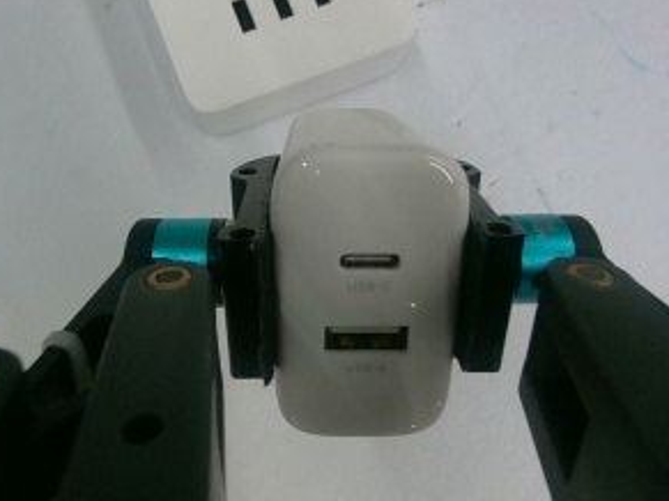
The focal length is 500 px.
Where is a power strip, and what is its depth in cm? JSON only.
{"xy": [283, 24], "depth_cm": 17.3}
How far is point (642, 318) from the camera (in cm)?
6.5
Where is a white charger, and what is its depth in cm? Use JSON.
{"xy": [368, 203], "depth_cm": 8.4}
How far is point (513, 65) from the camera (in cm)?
20.9
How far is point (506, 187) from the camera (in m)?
0.20
